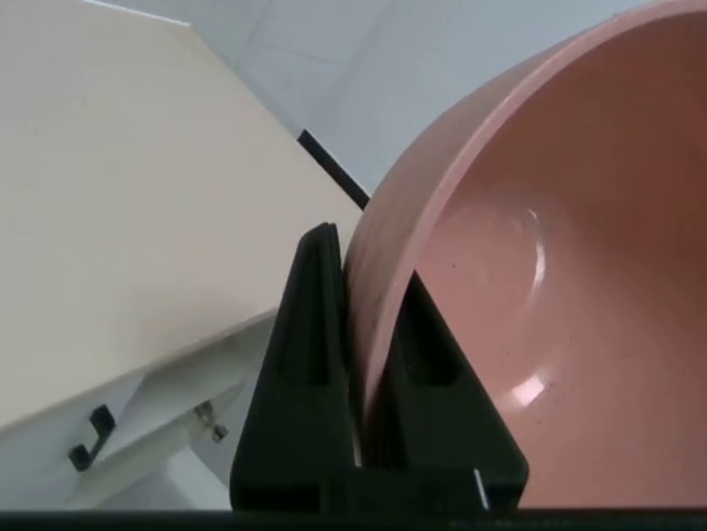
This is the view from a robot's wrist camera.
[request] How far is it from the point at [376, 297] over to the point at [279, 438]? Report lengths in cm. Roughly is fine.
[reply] Around 3 cm
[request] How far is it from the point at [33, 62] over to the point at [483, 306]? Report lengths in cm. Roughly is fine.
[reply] Around 66 cm
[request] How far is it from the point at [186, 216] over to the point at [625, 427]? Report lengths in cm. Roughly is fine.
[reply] Around 47 cm
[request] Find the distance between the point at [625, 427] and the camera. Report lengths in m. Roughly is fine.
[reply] Around 0.16 m
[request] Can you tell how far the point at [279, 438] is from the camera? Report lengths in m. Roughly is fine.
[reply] Around 0.07 m
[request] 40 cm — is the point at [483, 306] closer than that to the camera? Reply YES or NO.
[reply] YES
